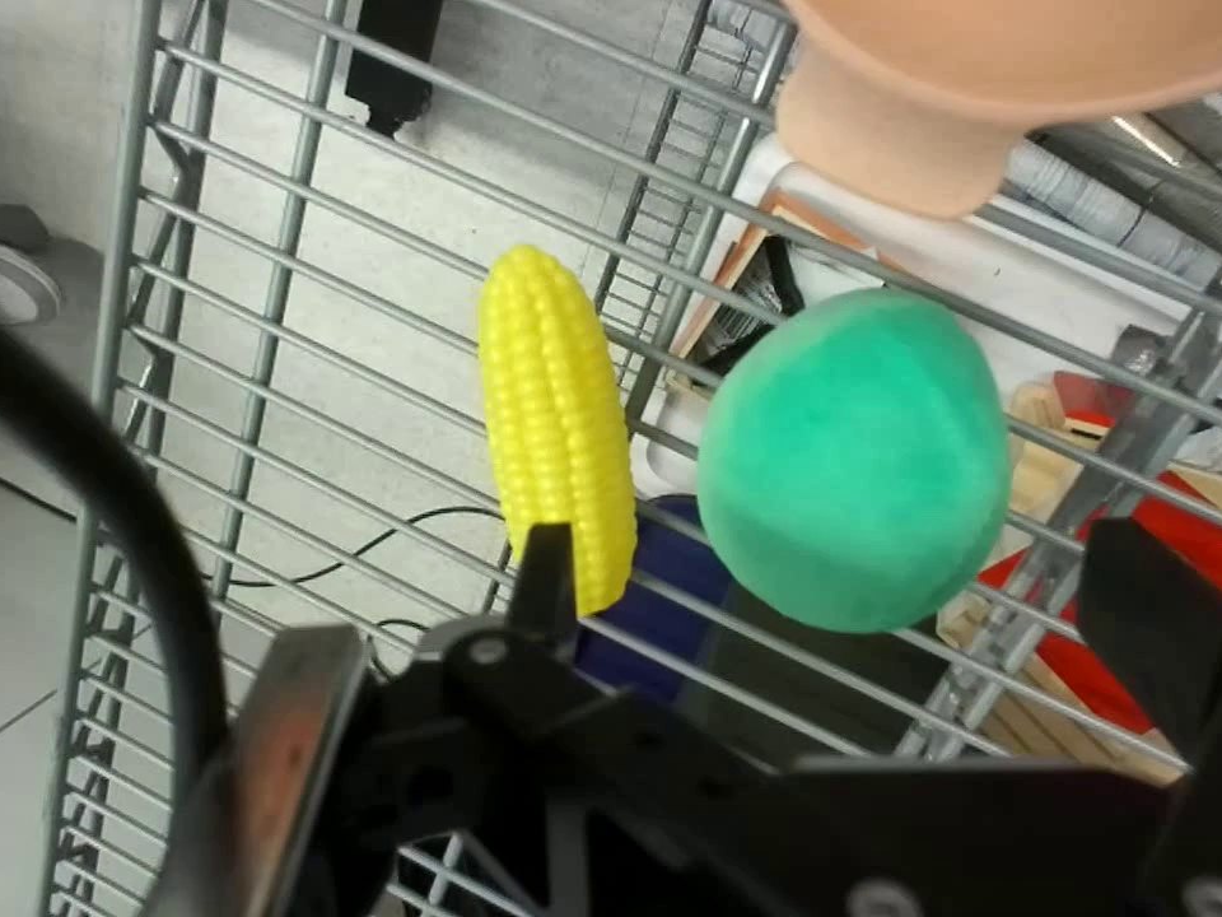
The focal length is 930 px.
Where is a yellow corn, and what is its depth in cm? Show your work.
Position in the image: (556, 422)
Endpoints: (486, 438), (626, 421)
Size in the image = sqrt((626 - 486)**2 + (438 - 421)**2) = 141 px
Real size ~ 3.3 cm
Depth = focal length * real size / size in the image = 930 * 3.3 / 141 = 21.8 cm
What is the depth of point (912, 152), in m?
0.171
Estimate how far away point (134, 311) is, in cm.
28.3
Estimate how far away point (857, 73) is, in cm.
16.1
